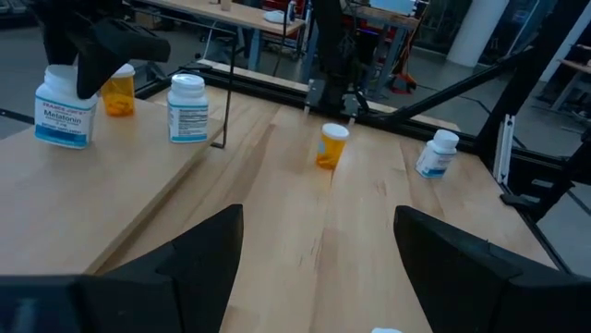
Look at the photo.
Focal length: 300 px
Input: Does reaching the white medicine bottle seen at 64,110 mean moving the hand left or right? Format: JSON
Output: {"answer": "left"}
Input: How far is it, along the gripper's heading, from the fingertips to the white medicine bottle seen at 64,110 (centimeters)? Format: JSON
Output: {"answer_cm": 22.0}
